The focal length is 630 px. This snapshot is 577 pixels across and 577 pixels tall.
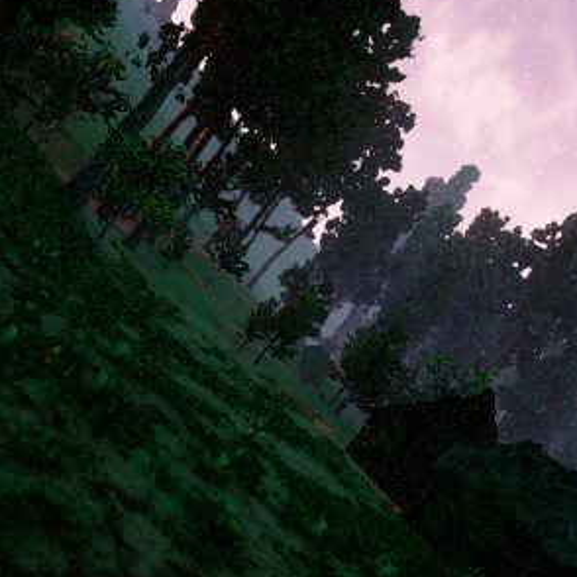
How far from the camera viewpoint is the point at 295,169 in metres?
72.0

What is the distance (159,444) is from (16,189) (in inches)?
578

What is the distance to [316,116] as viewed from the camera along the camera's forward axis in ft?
153

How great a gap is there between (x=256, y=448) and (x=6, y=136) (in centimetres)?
1977

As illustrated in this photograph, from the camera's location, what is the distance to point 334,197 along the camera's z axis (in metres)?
80.1

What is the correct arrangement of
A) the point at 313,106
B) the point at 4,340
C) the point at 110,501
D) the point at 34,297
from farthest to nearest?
the point at 313,106, the point at 34,297, the point at 4,340, the point at 110,501

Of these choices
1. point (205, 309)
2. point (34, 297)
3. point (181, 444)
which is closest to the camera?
point (181, 444)

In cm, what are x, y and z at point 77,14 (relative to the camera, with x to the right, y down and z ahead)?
(-743, -935, 2392)

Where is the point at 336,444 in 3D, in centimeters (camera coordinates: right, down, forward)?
(234, 772, 2998)

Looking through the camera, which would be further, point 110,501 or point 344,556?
point 344,556

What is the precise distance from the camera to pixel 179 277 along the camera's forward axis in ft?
170

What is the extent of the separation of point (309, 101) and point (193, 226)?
39.4 m

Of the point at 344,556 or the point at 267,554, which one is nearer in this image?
the point at 267,554

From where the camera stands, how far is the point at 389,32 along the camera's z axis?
2877 inches

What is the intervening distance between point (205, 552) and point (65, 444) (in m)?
2.28

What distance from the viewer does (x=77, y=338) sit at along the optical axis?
477 inches

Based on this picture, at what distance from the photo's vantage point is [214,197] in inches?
2571

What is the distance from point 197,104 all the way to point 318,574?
43.1 metres

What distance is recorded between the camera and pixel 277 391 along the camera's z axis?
103ft

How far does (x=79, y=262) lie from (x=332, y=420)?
93.3ft

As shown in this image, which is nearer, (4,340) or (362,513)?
(4,340)

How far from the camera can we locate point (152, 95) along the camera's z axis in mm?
31895

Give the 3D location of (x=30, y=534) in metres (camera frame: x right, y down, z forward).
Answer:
(-2.39, 2.28, 5.48)
